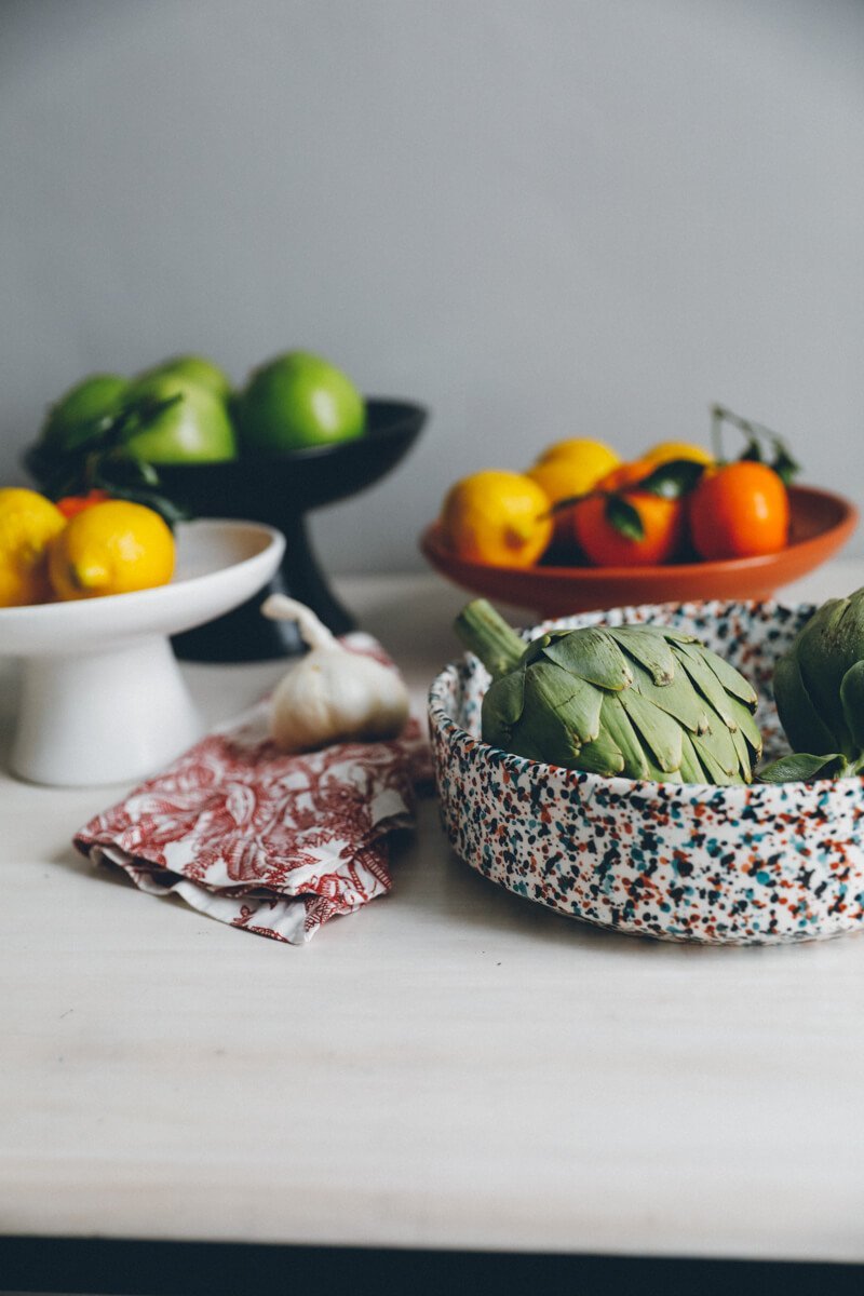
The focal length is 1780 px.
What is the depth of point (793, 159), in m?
1.32
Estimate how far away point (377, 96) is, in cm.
134.0
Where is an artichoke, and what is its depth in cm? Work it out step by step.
Position in the image: (616, 700)
Endpoints: (460, 637), (760, 737)
Size in pixels = sqrt((760 - 460)**2 + (737 - 637)**2) = 316 px
True size ~ 14.8 cm
Depth = focal length * true size / size in pixels = 1780 * 14.8 / 316 = 83.4 cm
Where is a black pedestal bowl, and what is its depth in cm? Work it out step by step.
Position in the image: (287, 512)
Endpoints: (194, 660), (374, 401)
Size in pixels = sqrt((374 - 194)**2 + (660 - 401)**2) = 315 px
True size ~ 21.3 cm
Depth = focal length * true size / size in pixels = 1780 * 21.3 / 315 = 120.4 cm
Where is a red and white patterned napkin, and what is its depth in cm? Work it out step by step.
Position in the image: (266, 827)
Endpoints: (84, 853), (414, 801)
Size in pixels = sqrt((414 - 84)**2 + (853 - 801)**2) = 334 px
True size ~ 17.3 cm
Depth = focal length * true size / size in pixels = 1780 * 17.3 / 334 = 92.2 cm
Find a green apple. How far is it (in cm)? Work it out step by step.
Position in the image: (298, 406)
Endpoints: (239, 415), (362, 396)
Size in pixels = sqrt((362 - 239)**2 + (415 - 396)**2) = 124 px
True size ~ 8.4 cm
Depth = focal length * true size / size in pixels = 1780 * 8.4 / 124 = 120.6 cm
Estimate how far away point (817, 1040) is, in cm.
76.7
